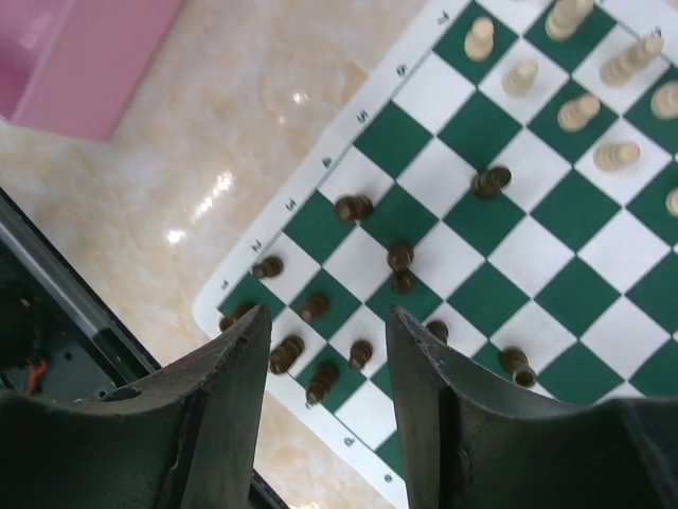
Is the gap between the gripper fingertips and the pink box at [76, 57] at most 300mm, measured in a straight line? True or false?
True
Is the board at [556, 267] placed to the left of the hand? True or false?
False
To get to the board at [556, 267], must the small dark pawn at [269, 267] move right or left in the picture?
Right
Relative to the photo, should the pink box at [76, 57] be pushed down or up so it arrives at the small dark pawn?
Down
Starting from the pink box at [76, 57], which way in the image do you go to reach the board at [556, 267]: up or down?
Down
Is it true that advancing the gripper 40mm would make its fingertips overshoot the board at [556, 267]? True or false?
False
